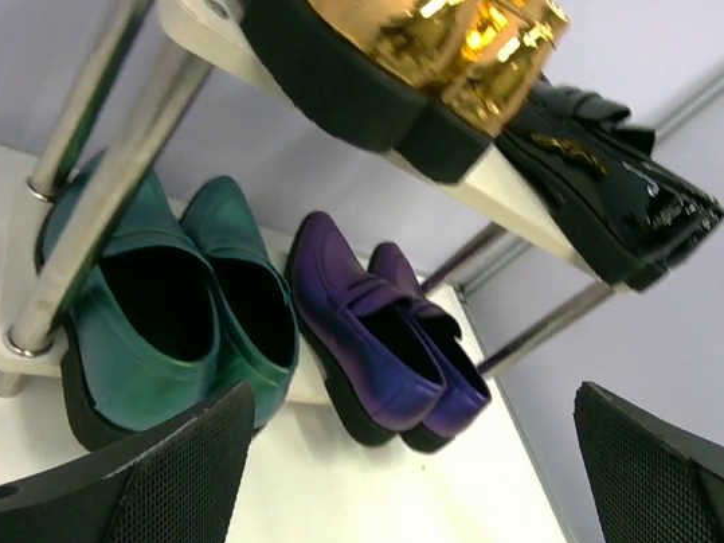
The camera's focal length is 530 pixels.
Suppose a sheet of paper hides the photo's right half. Would most of the black shoe at pixel 633,218 be hidden?
Yes.
Exchanging the purple shoe at pixel 383,375 with the black shoe at pixel 633,218, does the black shoe at pixel 633,218 travel toward the image's left or right side?
Left.
Sweeping upward from the bottom border of the picture, would the purple shoe at pixel 383,375 be reached before the black shoe at pixel 633,218?
Yes.
